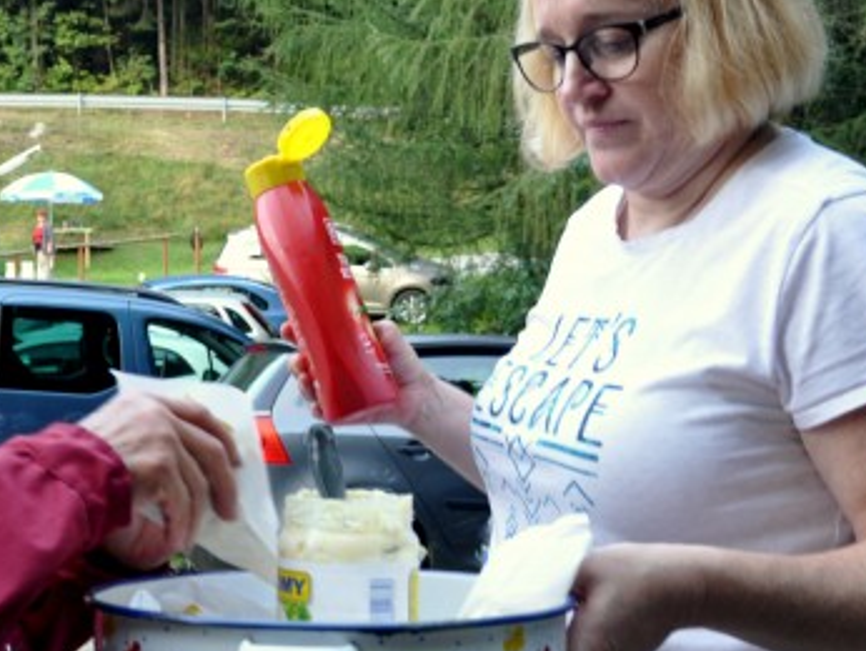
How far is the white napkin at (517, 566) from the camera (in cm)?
151.8
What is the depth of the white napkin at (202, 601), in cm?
175.5
